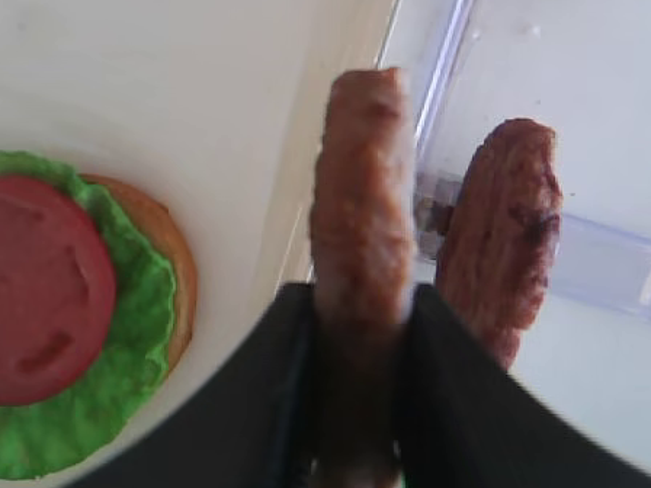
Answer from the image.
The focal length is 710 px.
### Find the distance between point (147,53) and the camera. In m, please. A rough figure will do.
approx. 0.27 meters

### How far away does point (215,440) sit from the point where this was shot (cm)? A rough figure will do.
approx. 8 centimeters

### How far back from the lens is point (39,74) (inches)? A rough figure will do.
approx. 11 inches

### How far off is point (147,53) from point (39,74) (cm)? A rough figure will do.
approx. 4 centimeters

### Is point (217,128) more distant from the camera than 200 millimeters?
yes

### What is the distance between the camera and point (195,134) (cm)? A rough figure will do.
approx. 28 centimeters

